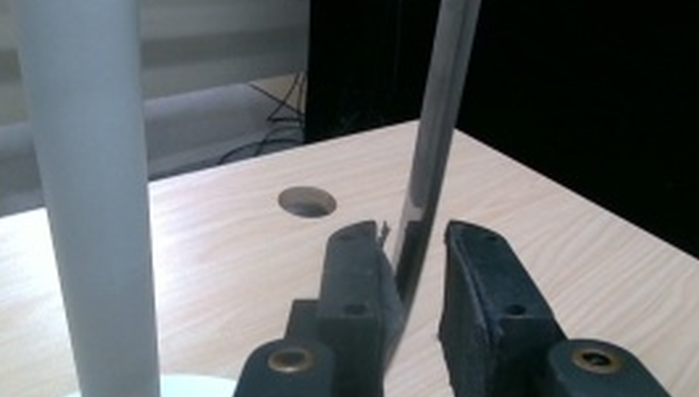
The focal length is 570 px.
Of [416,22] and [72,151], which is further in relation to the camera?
[416,22]

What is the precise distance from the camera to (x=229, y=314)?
0.356 metres

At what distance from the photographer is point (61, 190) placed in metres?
0.104

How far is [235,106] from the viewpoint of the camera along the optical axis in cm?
200.8

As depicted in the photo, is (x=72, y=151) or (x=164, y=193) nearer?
(x=72, y=151)

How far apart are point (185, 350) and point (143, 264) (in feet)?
0.734

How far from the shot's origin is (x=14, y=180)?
142.3 cm

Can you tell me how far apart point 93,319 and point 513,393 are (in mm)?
88

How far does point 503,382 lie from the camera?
0.250 feet

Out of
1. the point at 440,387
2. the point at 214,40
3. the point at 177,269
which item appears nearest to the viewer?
the point at 440,387

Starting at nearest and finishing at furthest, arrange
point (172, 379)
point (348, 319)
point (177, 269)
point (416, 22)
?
1. point (348, 319)
2. point (172, 379)
3. point (177, 269)
4. point (416, 22)

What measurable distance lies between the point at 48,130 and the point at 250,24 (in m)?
1.603

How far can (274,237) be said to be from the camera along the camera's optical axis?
0.431 meters

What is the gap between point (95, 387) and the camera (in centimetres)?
13.1

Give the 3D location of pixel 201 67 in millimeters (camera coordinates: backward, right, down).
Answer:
(-1568, -400, -352)

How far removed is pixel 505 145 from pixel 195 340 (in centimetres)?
101.9

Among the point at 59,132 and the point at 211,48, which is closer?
the point at 59,132

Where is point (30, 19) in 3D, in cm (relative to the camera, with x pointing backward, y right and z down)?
(-8.8, -4.8, -2.7)

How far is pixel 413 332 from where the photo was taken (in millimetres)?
364

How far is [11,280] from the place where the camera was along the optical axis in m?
0.354

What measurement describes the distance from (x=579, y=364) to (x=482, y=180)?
506 mm

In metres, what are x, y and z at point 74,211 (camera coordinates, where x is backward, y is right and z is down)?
(-0.106, -0.051, 0.003)

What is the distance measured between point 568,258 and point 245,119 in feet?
5.314
